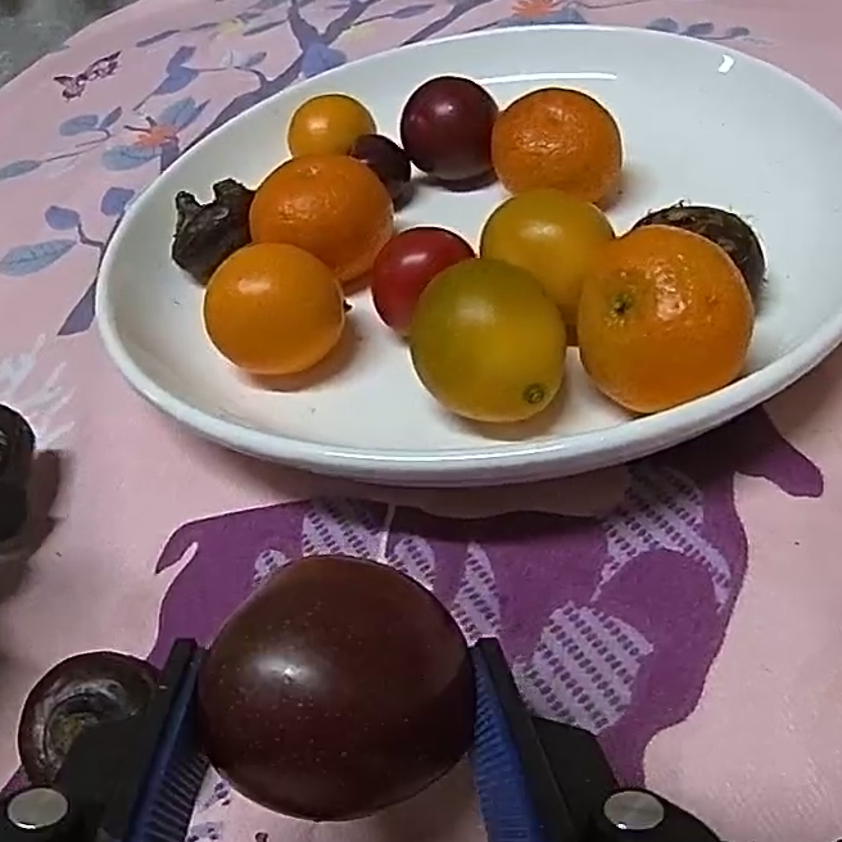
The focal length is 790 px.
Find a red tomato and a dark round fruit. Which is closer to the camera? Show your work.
Red tomato: pixel (415, 256), depth ≈ 20.8 cm
Dark round fruit: pixel (336, 689), depth ≈ 10.5 cm
Compare the depths: 10.5 < 20.8
Answer: dark round fruit
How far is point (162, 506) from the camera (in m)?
0.217
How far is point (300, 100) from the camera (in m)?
0.321
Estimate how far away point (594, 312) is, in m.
0.172
